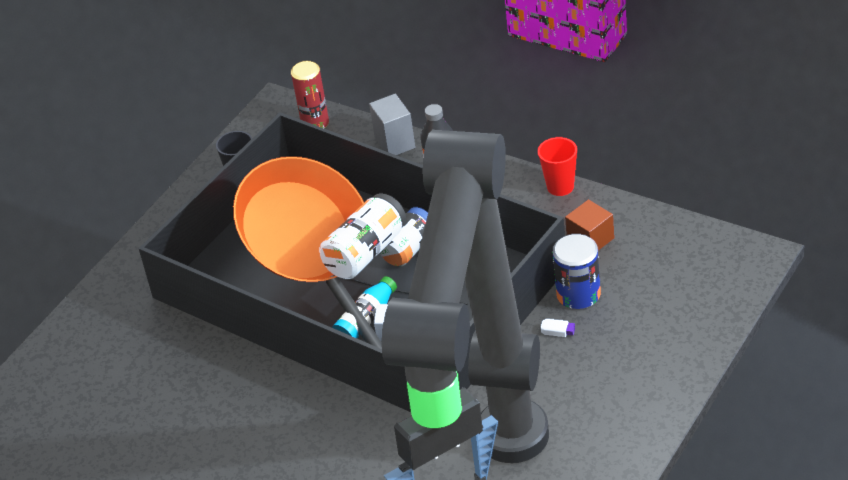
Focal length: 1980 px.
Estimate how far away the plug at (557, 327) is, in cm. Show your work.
Physical size ~ 5.4 cm
Edge pixels: (541, 326), (574, 330)
Size in pixels = sqrt((574 - 541)**2 + (330 - 326)**2) = 33 px
Distance = focal length * physical size / size in pixels = 1980 * 5.4 / 33 = 324.0 cm
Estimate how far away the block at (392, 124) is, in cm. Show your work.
Physical size ~ 10.6 cm
Edge pixels: (388, 97), (397, 154)
Size in pixels = sqrt((397 - 388)**2 + (154 - 97)**2) = 58 px
Distance = focal length * physical size / size in pixels = 1980 * 10.6 / 58 = 361.9 cm
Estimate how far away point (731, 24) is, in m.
4.778
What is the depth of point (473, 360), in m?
2.962
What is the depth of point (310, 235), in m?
3.390
